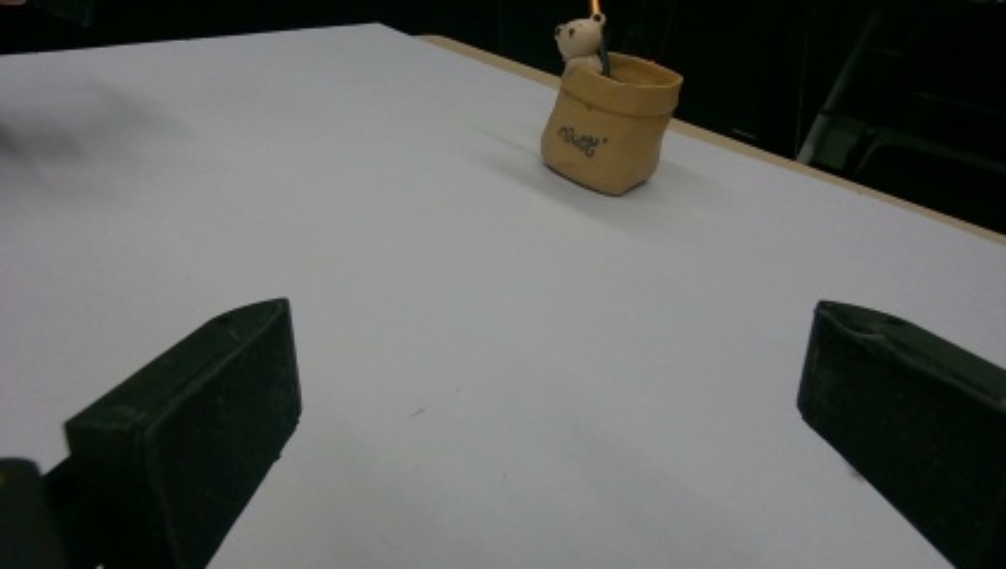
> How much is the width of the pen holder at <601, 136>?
7.5 cm
